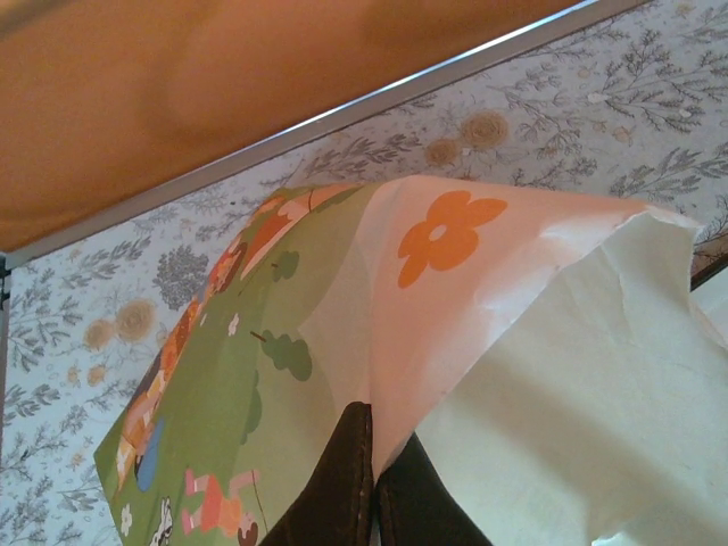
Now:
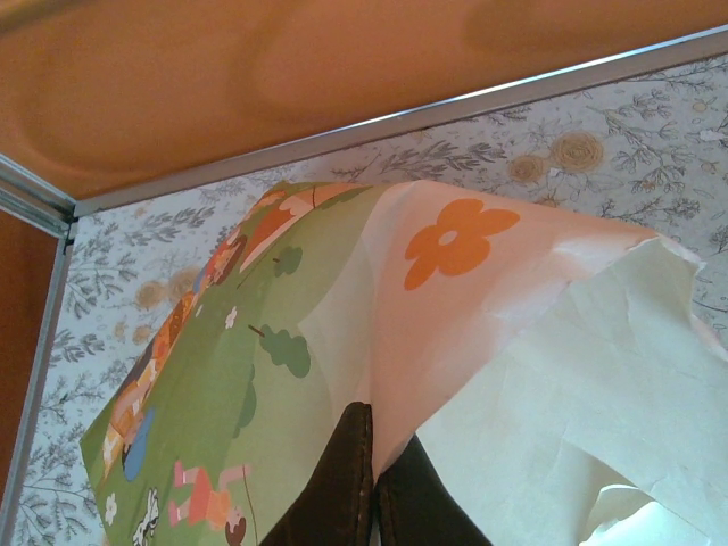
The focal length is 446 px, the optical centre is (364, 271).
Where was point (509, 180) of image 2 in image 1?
[427, 165]
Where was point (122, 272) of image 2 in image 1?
[66, 317]
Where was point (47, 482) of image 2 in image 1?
[20, 543]
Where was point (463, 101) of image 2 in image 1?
[375, 97]
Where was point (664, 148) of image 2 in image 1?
[559, 115]
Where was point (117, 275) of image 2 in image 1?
[61, 321]
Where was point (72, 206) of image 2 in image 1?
[2, 260]
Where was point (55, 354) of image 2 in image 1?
[8, 412]
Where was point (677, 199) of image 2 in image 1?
[577, 160]
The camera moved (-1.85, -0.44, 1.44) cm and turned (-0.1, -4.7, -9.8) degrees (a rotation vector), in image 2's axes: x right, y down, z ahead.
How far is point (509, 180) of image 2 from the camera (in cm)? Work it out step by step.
Same point in image 1: (427, 165)
Lens distortion: small
Corrected for the turn = (427, 165) rotated by (0.1, 4.7, 9.8) degrees = (482, 178)
Shift in x = 482 - 509 = -27 px
Pixels from centre = 482 - 364 = 118 px
Depth = (focal length * move right - pixels from centre * move ahead) / shift = (446 * (-1.85) - 118 * 1.44) / (-27) = (-825.1 - 169.92) / (-27) = -995.02 / (-27) = 36.9 cm
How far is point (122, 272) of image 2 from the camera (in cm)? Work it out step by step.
Same point in image 1: (66, 317)
Lens distortion: small
Corrected for the turn = (66, 317) rotated by (0.1, 4.7, 9.8) degrees = (113, 268)
Shift in x = 113 - 122 = -9 px, too small to triangulate
Depth: about 43.9 cm
